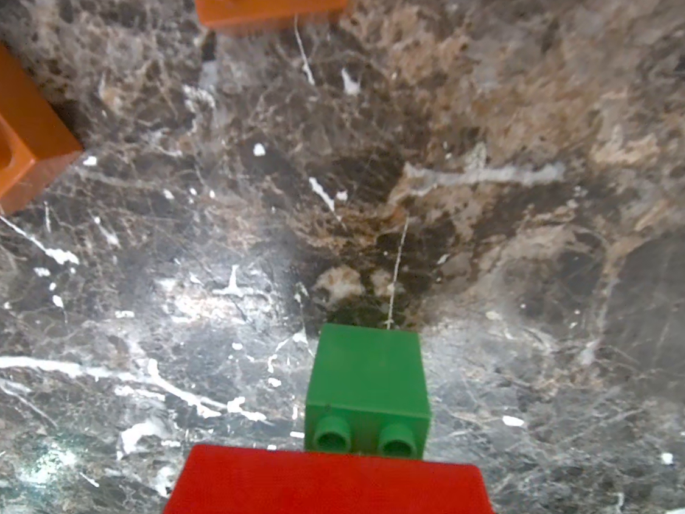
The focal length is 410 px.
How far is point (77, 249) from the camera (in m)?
0.14
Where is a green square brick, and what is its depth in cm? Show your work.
Location: (366, 415)
Opposite edges: (308, 386), (427, 395)
Apparent size = sqrt((427 - 308)^2 + (395 - 386)^2) = 119 px
Real size ≈ 3.2 cm
Distance from the camera = focal length * real size / apparent size = 410 * 3.2 / 119 = 11.0 cm
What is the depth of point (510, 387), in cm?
14.0
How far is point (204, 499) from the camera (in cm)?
8.0
